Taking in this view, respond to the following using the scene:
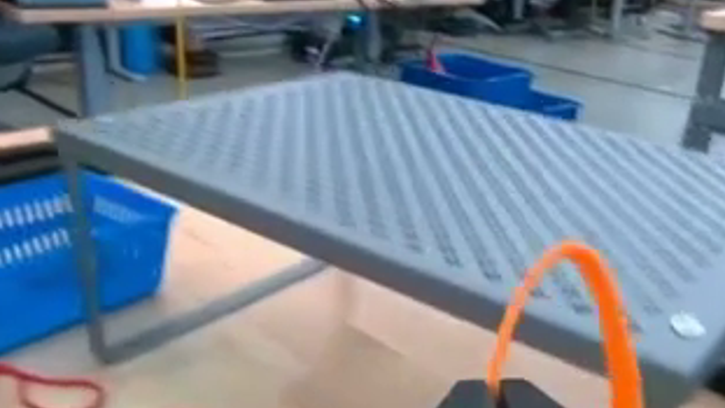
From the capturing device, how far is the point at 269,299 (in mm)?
509

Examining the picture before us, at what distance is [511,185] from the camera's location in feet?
1.069

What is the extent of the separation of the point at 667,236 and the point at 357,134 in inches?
6.73

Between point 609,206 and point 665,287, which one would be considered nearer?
point 665,287

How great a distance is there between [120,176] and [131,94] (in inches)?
143.29

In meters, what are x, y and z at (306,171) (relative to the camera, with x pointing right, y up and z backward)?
(-0.024, 0.013, -0.335)

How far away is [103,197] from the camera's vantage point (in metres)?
0.547

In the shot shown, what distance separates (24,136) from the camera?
2.662 feet

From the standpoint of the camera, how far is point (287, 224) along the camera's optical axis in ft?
0.936

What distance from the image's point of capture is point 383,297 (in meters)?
0.516

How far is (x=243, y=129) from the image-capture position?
394 mm

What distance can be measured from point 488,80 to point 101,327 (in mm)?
3168

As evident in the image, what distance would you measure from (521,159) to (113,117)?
208 millimetres

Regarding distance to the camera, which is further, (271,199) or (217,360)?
(217,360)

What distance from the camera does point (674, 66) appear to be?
491.8 centimetres

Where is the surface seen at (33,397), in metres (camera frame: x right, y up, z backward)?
(-0.173, -0.103, -0.402)

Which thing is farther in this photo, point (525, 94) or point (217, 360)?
point (525, 94)

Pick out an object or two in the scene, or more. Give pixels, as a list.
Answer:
- orange rubber band [574, 313]
